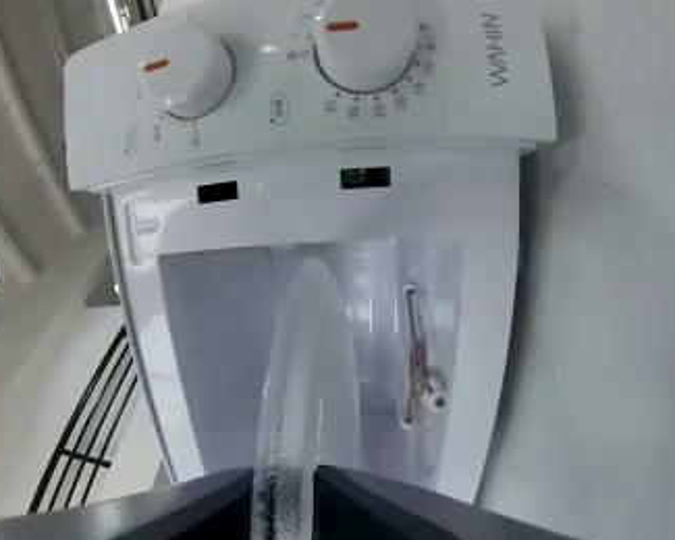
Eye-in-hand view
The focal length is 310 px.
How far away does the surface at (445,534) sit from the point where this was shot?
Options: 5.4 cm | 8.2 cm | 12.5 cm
5.4 cm
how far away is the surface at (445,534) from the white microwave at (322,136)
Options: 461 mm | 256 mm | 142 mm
142 mm
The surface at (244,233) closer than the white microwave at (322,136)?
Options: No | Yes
No
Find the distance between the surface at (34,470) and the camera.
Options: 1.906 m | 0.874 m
1.906 m
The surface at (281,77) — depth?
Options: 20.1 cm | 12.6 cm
12.6 cm
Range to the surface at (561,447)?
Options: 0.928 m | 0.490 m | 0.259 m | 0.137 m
0.137 m
